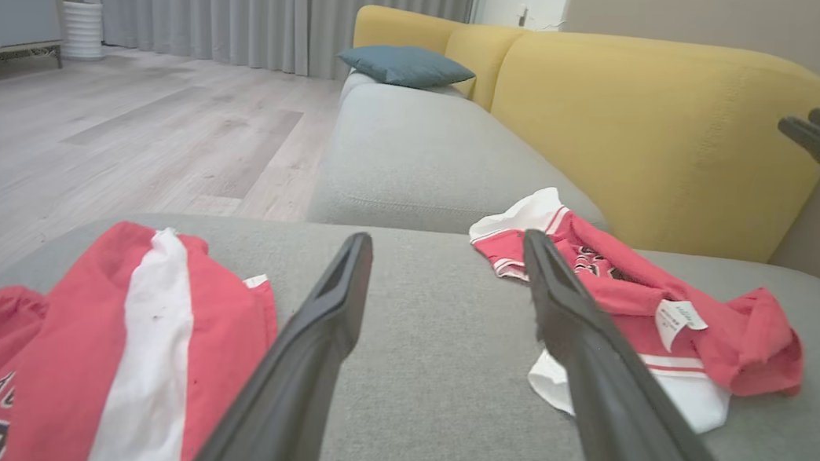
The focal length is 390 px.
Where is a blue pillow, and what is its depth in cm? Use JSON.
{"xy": [406, 64], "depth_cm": 163.3}
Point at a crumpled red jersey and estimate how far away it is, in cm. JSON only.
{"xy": [727, 350], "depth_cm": 27.7}
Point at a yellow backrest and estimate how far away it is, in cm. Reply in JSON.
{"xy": [648, 122], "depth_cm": 72.7}
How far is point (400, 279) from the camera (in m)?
0.358
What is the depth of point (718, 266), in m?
0.545
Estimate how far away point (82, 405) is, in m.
0.160
